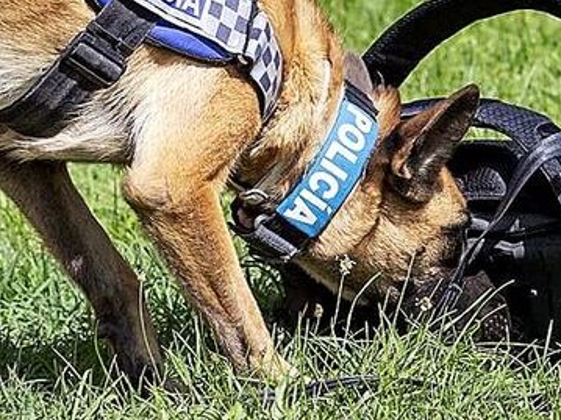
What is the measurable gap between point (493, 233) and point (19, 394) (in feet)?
3.58

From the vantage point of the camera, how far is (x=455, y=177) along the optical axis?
8.43m

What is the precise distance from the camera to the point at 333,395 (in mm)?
7211

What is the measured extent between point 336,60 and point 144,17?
922 mm

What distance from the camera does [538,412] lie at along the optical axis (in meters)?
7.10

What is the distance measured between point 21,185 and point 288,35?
2.36 ft

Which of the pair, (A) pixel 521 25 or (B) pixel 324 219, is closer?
(B) pixel 324 219

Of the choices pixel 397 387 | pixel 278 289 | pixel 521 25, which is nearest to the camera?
pixel 397 387

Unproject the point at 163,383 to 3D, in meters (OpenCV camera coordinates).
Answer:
(-0.25, 0.37, 7.65)

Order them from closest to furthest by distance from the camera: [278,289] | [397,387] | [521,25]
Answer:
[397,387] → [278,289] → [521,25]

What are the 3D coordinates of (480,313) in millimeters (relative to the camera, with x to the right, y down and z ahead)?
(428, 221, 7734)

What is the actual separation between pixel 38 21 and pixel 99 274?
0.92 meters

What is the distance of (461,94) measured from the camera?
762 cm

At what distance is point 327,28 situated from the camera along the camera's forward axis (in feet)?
26.7

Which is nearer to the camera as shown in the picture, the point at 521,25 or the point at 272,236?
the point at 272,236

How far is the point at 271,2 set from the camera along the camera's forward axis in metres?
7.70

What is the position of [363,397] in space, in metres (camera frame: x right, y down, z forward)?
(0.16, 0.37, 7.17)

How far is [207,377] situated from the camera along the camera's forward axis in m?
7.48

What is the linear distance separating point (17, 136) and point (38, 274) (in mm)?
1187

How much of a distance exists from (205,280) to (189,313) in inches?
46.4

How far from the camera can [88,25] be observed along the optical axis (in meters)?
7.22

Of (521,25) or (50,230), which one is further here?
(521,25)

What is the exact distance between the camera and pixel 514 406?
7.19 metres
